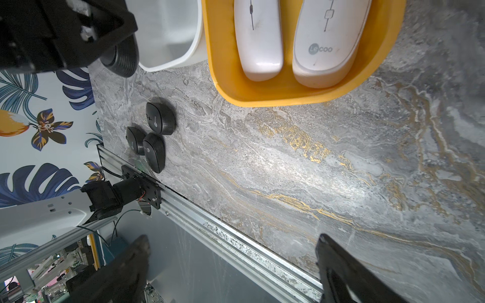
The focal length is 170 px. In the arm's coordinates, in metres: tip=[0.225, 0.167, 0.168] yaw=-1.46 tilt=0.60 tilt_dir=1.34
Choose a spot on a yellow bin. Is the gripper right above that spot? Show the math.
Yellow bin: pixel (238, 91)
Going straight down, the gripper lands at: (302, 159)
Gap right in the picture: about -0.070 m
Gap up in the picture: about 0.081 m
Picture right, in the arm's axes = (cos(yaw), sin(yaw)) = (cos(-1.46), sin(-1.46)) = (0.111, -0.994)
Picture up, in the arm's axes = (-sin(yaw), cos(yaw)) = (0.994, 0.111)
Move = gap right * picture right + gap up * picture up = -0.070 * (0.111, -0.994) + 0.081 * (0.994, 0.111) = (0.073, 0.079) m
Target = tip + move = (0.225, 0.167) + (0.073, 0.079) = (0.298, 0.246) m
Distance to move = sqrt(0.073^2 + 0.079^2) = 0.108 m
Lined up (within 0.02 m)? 0.108 >= 0.02, so no
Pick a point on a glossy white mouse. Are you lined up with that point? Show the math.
Glossy white mouse: pixel (331, 20)
Going straight down, the gripper lands at: (302, 159)
Gap right in the picture: about 0.019 m
Gap up in the picture: about 0.135 m
Picture right, in the arm's axes = (cos(yaw), sin(yaw)) = (cos(-1.46), sin(-1.46)) = (0.111, -0.994)
Picture up, in the arm's axes = (-sin(yaw), cos(yaw)) = (0.994, 0.111)
Move = gap right * picture right + gap up * picture up = 0.019 * (0.111, -0.994) + 0.135 * (0.994, 0.111) = (0.136, -0.004) m
Target = tip + move = (0.225, 0.167) + (0.136, -0.004) = (0.361, 0.163) m
Distance to move = sqrt(0.136^2 + (-0.004)^2) = 0.136 m
Lined up (within 0.02 m)? 0.136 >= 0.02, so no
